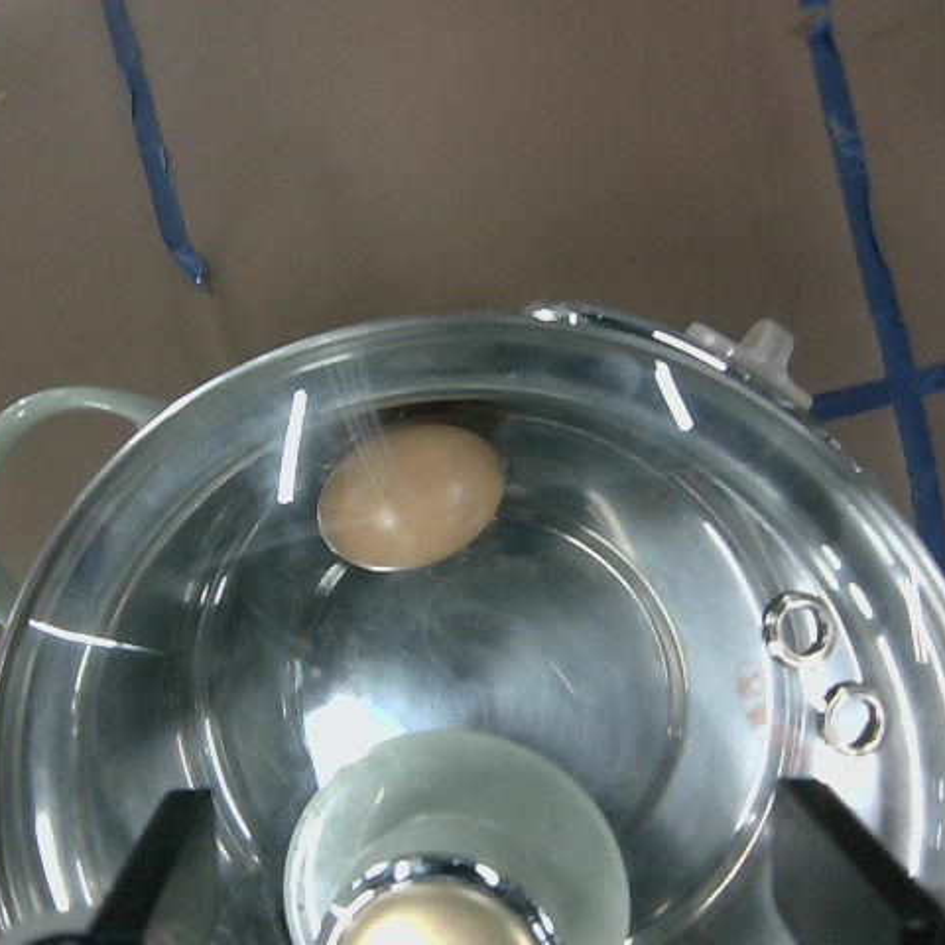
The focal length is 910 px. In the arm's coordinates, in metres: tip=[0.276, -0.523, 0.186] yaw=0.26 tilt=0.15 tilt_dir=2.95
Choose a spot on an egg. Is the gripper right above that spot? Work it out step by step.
Egg: pixel (408, 501)
Spot straight below the gripper: (517, 629)
Offset right in the image ≈ -0.030 m
Offset up in the image ≈ 0.047 m
Image right, in the arm's axes = (cos(yaw), sin(yaw)) = (cos(0.26), sin(0.26)) = (0.966, 0.257)
Image up, in the arm's axes = (-sin(yaw), cos(yaw)) = (-0.257, 0.966)
Move = offset right × image right + offset up × image up = -0.030 × (0.966, 0.257) + 0.047 × (-0.257, 0.966) = (-0.041, 0.038) m
Goal = tip + move = (0.276, -0.523) + (-0.041, 0.038) = (0.235, -0.485) m
Distance to move = √((-0.041)² + 0.038²) = 0.056 m
Lined up (within 0.02 m)? 0.056 ≥ 0.02, so no
